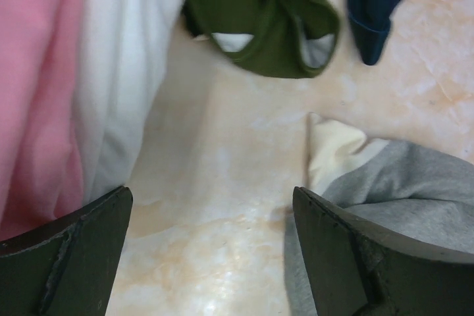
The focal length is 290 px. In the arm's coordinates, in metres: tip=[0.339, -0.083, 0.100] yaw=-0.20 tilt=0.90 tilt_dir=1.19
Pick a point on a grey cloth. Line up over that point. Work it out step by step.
Grey cloth: pixel (415, 190)
Spot straight below the gripper: (186, 183)
Error right in the image ~ 0.189 m
Error up in the image ~ -0.006 m
Image right, in the arm's axes = (cos(yaw), sin(yaw)) = (cos(-0.20), sin(-0.20)) = (0.980, -0.199)
Image up, in the arm's axes = (-sin(yaw), cos(yaw)) = (0.199, 0.980)
Move = error right * image right + error up * image up = 0.189 * (0.980, -0.199) + (-0.006) * (0.199, 0.980) = (0.184, -0.043) m
New position = tip + move = (0.339, -0.083) + (0.184, -0.043) = (0.523, -0.126) m
Length of the move = sqrt(0.184**2 + (-0.043)**2) = 0.189 m
Lined up before the move (within 0.02 m)? 0.189 >= 0.02, so no
